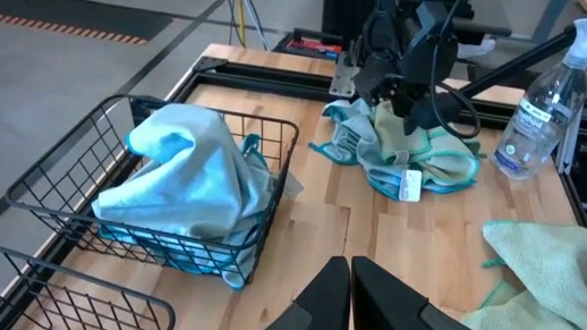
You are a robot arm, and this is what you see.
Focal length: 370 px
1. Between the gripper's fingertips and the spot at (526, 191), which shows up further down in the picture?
the gripper's fingertips
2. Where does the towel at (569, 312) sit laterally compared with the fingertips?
right by 11.0 inches
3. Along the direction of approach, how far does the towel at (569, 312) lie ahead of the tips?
10.1 inches
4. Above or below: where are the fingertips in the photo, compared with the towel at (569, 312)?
above
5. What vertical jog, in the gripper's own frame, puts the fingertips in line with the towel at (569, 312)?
down by 7.9 inches
